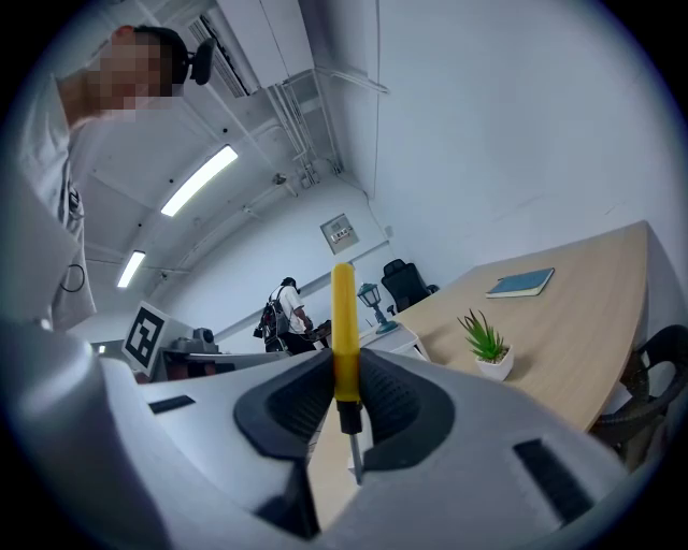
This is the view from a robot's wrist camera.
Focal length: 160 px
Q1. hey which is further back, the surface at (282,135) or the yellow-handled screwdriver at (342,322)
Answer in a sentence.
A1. The farther one is the surface at (282,135).

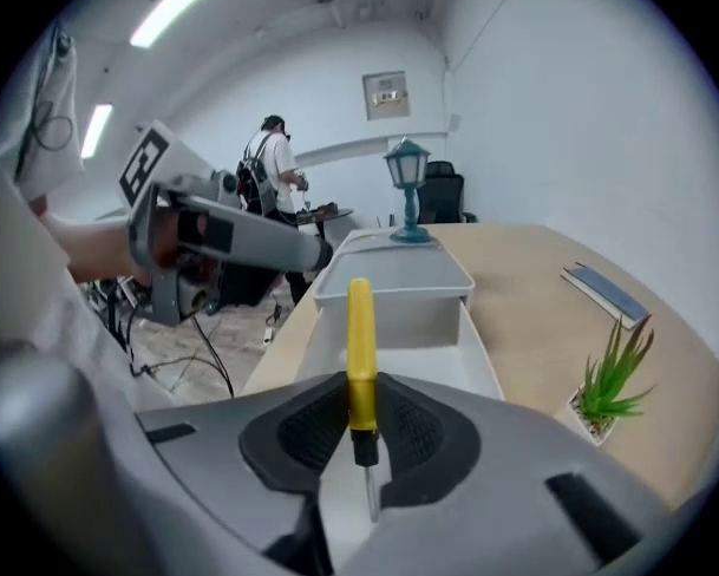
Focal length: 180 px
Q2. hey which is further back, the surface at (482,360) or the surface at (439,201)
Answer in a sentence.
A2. The farther one is the surface at (439,201).

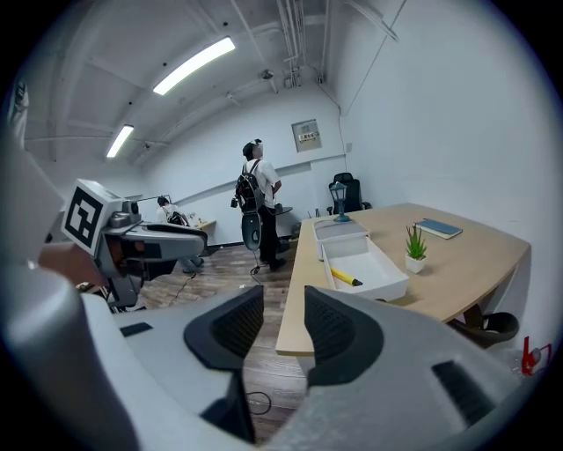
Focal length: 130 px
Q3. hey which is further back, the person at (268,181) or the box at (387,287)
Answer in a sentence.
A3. The farther one is the person.

